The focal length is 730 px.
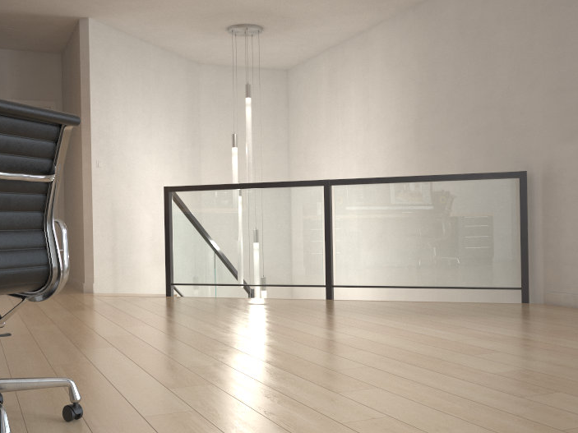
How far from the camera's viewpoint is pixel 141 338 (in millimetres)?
4137

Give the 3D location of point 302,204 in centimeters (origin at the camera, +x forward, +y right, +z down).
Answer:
(618, 11, -10)

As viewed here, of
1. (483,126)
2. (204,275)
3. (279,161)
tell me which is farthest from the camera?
(279,161)

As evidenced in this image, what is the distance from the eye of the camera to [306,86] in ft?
30.3

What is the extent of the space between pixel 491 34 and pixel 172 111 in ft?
13.2

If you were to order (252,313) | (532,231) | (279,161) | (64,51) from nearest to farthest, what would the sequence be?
(252,313), (532,231), (64,51), (279,161)

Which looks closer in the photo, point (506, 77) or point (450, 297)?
point (506, 77)

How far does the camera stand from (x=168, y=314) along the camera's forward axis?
5256 mm

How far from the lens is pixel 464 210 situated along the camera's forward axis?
5.69 metres

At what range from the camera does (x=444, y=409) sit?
242cm

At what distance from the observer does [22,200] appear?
226cm

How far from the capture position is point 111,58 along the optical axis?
7.52 meters

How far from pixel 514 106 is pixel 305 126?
3.87 metres

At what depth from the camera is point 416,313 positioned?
16.5 ft

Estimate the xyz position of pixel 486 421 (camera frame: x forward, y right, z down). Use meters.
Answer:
(2.27, 0.62, 0.64)

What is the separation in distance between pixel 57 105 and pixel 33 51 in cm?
67

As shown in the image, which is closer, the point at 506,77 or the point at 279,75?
the point at 506,77

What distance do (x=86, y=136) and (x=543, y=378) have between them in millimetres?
5438

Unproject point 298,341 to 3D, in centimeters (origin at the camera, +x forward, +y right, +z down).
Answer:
(391, 5, 67)

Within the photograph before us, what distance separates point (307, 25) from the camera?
7619 millimetres

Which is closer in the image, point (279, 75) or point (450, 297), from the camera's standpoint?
point (450, 297)

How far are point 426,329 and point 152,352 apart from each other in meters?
1.62

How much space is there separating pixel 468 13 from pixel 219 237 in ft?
9.47
